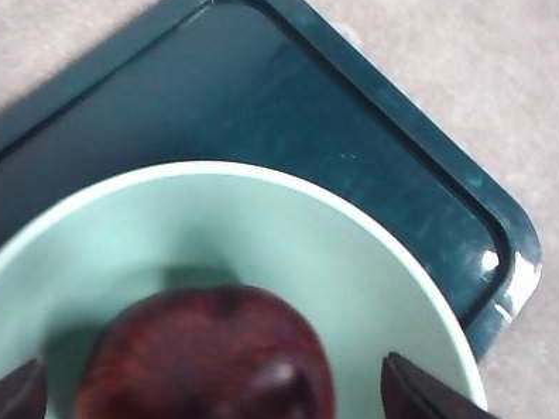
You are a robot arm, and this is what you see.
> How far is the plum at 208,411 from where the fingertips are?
approximately 1.3 centimetres
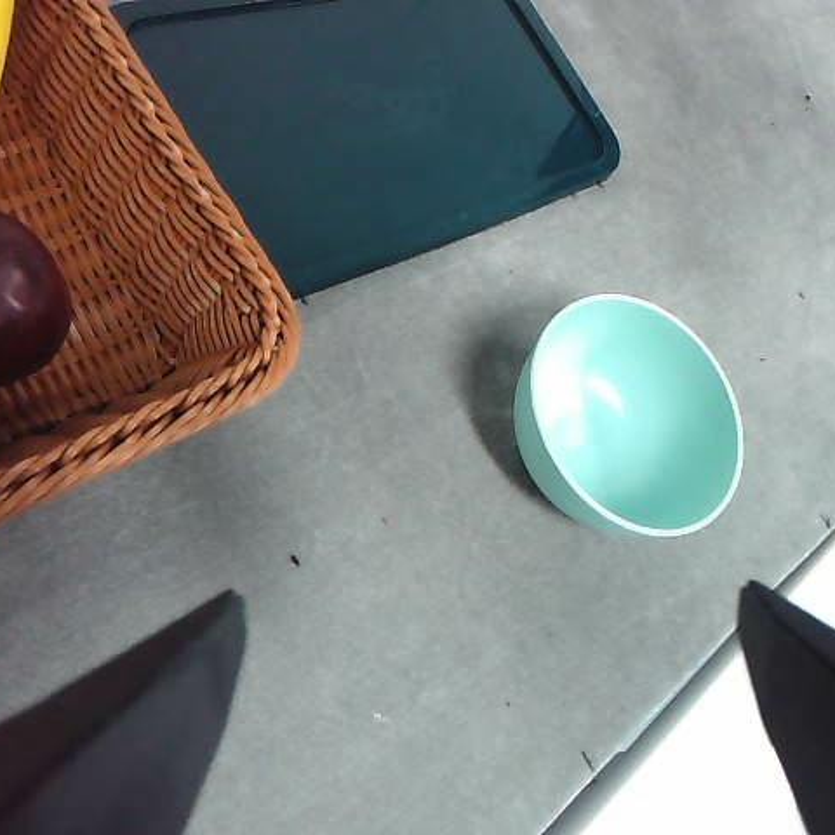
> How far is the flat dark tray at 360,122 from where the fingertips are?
approximately 35.7 centimetres
